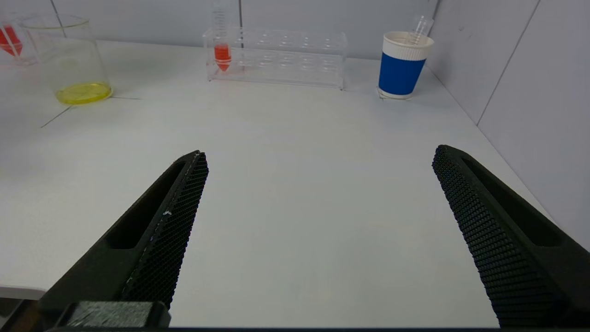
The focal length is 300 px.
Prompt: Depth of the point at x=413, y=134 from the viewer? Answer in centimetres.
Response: The distance between the lens and the point at x=413, y=134 is 41.6cm.

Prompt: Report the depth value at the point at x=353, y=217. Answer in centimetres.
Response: The point at x=353, y=217 sits 28.8cm from the camera.

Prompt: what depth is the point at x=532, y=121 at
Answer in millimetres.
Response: Measured from the camera, the point at x=532, y=121 is 339mm away.

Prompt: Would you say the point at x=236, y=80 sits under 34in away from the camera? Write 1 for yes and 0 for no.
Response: 1

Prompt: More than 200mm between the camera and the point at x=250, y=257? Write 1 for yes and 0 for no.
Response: 1

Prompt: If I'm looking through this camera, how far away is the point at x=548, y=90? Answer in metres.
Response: From the lens, the point at x=548, y=90 is about 0.320m away.

